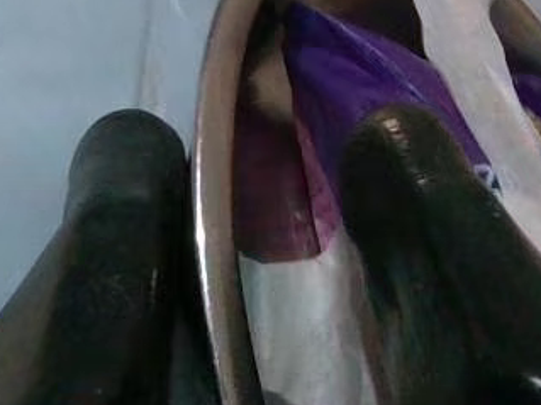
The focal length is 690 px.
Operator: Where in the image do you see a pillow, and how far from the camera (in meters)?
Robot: I don't see the pillow anywhere in the frame.
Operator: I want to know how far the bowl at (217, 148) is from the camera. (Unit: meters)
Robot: Approx. 0.096 m.
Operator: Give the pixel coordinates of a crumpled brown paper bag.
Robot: I don't see the crumpled brown paper bag anywhere in the frame.
